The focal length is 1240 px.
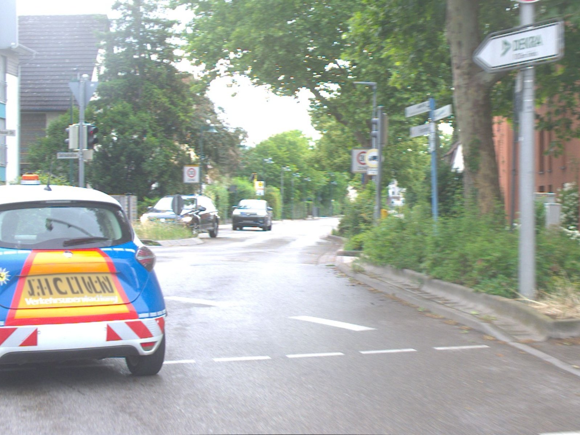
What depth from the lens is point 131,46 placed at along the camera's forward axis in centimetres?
6586

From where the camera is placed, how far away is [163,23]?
64856mm

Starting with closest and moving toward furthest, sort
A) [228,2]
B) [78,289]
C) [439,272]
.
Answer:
[78,289] < [439,272] < [228,2]

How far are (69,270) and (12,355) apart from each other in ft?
2.34

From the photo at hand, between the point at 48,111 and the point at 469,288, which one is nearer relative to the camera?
the point at 469,288

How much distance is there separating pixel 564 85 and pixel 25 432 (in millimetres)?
17307

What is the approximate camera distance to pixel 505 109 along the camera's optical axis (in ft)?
69.4

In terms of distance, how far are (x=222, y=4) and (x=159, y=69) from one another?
54.0ft

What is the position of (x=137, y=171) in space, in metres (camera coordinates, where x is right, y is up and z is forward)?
(-7.76, 2.31, 63.00)

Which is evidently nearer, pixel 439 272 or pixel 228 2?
pixel 439 272

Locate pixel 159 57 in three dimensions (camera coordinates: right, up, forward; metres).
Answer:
(-6.76, 8.27, 64.37)

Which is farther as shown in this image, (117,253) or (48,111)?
(48,111)

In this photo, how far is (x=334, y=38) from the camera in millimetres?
42406

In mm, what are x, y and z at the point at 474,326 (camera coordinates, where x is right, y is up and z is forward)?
(1909, -1121, 12881)

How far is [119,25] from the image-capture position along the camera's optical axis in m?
65.1

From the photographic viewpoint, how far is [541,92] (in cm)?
2122

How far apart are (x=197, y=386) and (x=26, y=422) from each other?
4.85 ft

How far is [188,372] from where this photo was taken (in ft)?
32.2

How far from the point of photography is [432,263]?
16419 millimetres

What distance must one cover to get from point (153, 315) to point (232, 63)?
124 feet

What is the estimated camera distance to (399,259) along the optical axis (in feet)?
60.6

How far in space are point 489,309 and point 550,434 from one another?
6.16m

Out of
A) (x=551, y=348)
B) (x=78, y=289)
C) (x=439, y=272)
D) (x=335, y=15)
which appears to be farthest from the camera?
(x=335, y=15)
